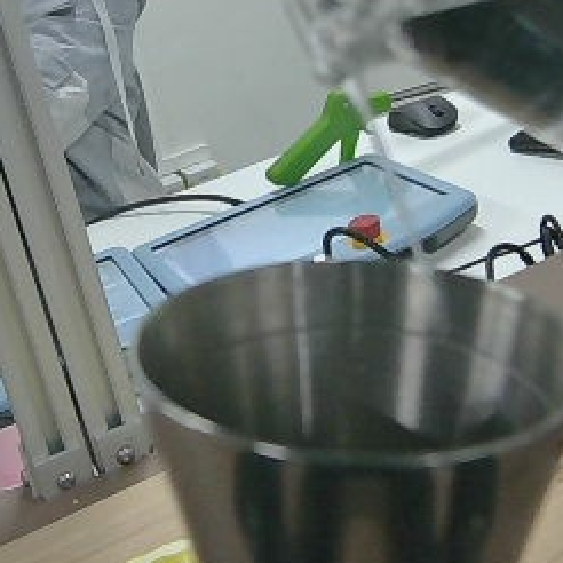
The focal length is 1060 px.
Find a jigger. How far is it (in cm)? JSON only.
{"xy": [362, 419], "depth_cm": 19.1}
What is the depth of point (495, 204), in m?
1.05
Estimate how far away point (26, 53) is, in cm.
51.6
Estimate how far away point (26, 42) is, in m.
0.52
